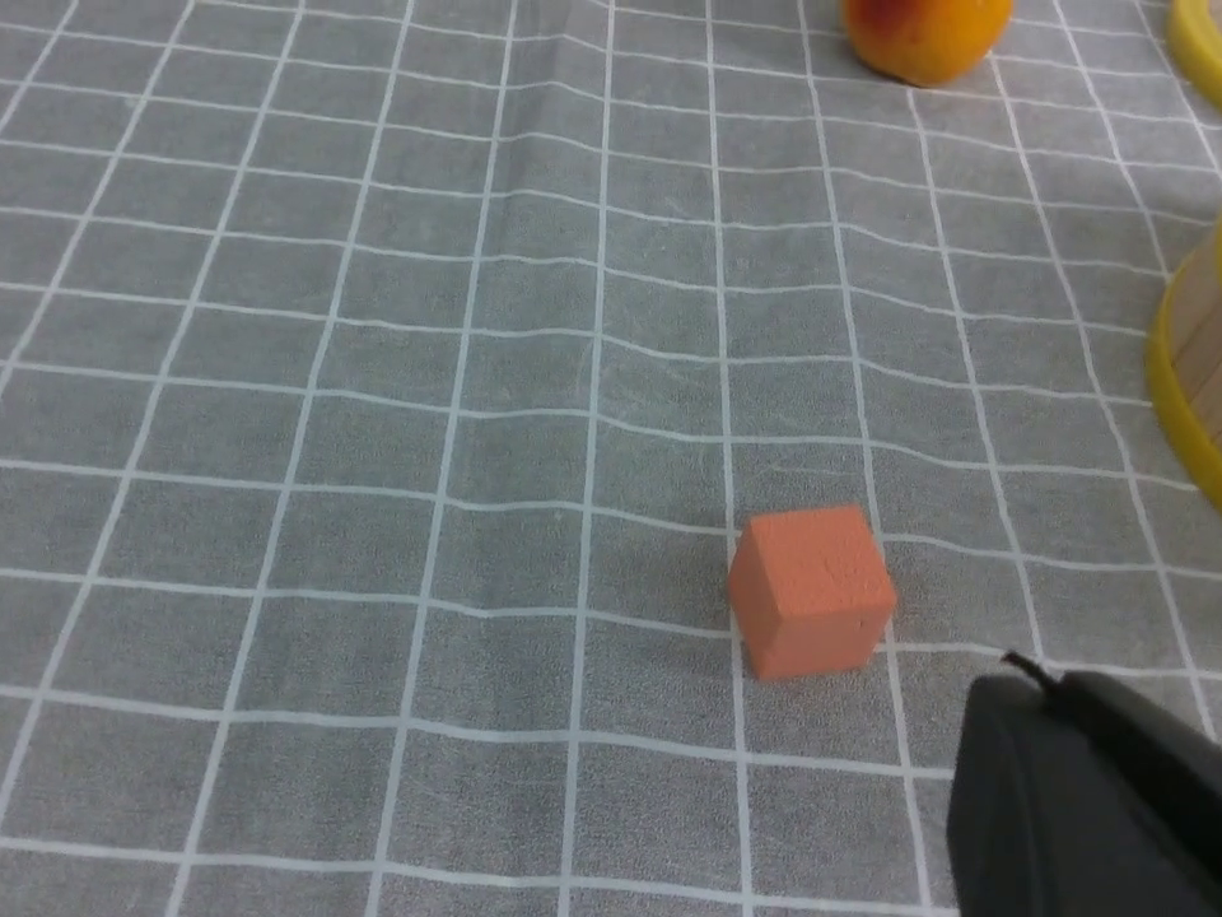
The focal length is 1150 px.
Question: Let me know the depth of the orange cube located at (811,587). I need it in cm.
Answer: That's 32.1 centimetres.

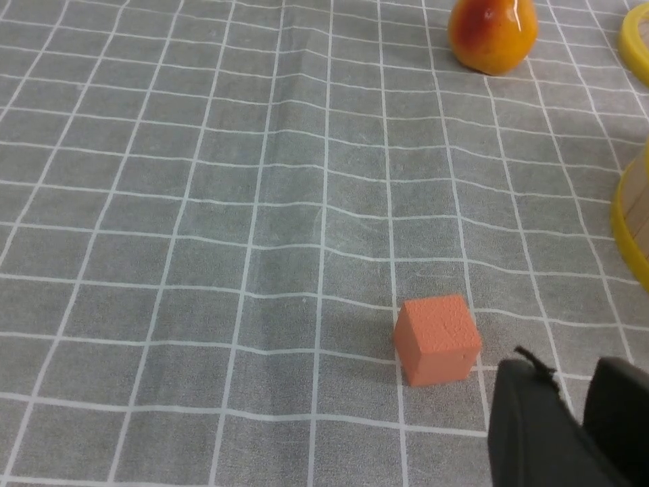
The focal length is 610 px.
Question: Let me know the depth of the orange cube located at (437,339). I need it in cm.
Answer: That's 32.6 centimetres.

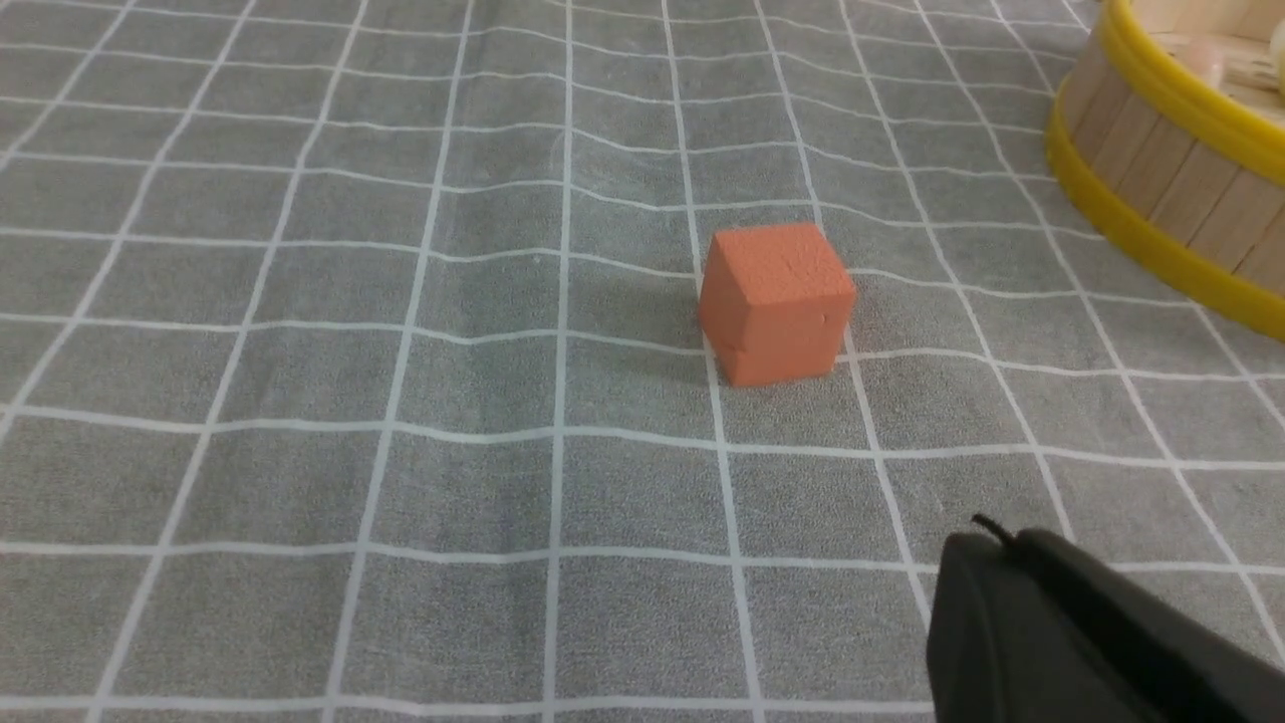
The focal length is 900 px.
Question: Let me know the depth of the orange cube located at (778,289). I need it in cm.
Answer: That's 26.7 centimetres.

